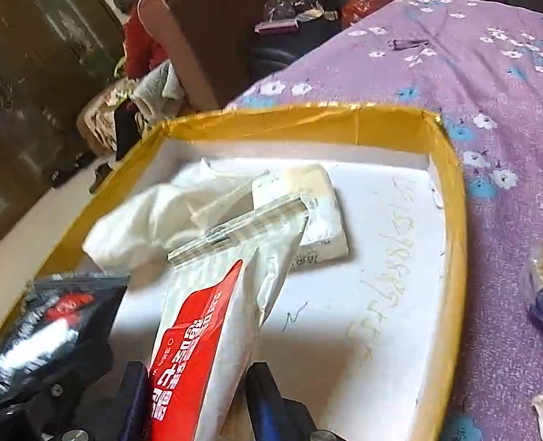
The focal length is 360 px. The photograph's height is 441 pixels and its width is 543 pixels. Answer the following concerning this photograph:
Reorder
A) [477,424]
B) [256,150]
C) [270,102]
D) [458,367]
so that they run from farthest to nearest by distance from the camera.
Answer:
[270,102], [256,150], [458,367], [477,424]

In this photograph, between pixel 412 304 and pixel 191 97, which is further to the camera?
pixel 191 97

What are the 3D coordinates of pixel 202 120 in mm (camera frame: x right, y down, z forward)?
(-53, -83, 279)

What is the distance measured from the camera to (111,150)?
2284 mm

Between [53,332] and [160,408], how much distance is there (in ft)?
0.278

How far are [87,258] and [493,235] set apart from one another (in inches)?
10.17

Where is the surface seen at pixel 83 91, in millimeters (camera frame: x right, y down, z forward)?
(-1597, -1236, 2717)

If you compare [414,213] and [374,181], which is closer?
[414,213]

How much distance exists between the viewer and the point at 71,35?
2.471 metres

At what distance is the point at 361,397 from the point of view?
13.7 cm

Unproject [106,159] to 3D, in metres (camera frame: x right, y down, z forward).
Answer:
(-1.200, -0.493, 2.415)

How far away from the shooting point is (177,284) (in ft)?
0.440

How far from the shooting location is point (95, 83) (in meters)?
2.784

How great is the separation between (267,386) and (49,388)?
0.304 ft

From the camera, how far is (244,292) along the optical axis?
10.5 cm

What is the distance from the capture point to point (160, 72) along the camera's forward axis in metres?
1.337

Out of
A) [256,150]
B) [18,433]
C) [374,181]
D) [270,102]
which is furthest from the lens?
[270,102]

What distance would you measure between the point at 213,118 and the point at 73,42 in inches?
124.08

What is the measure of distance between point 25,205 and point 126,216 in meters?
3.047

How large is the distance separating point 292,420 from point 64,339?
11.1cm

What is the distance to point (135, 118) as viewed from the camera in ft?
5.984

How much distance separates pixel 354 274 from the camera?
0.597ft

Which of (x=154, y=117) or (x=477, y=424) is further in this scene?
(x=154, y=117)
